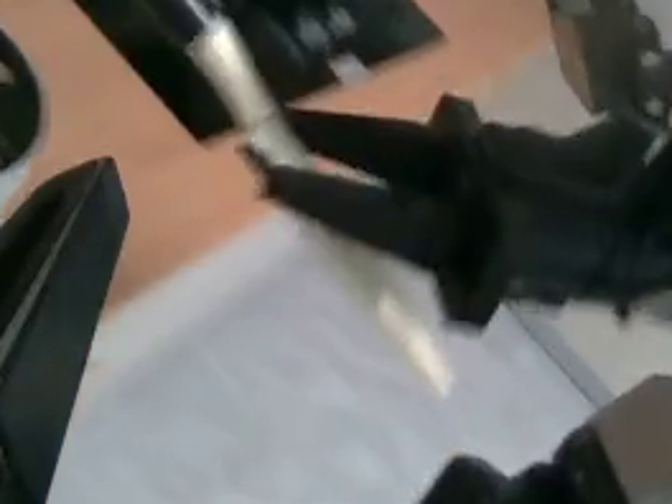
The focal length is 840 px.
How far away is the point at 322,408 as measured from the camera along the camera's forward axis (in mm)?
1913

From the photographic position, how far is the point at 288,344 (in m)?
1.94

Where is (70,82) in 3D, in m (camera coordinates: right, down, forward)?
(-0.239, -0.154, 0.755)

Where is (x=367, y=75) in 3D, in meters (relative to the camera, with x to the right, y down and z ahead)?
(0.044, -0.237, 1.102)

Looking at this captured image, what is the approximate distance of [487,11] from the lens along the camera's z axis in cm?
152.5

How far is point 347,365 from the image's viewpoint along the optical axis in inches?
80.23

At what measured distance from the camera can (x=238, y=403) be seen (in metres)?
1.77

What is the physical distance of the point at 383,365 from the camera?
211.6 centimetres

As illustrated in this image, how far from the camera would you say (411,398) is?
2.11 metres

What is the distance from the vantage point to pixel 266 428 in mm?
1781

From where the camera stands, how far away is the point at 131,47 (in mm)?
844

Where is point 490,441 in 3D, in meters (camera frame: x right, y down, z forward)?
(0.422, 0.515, 2.254)
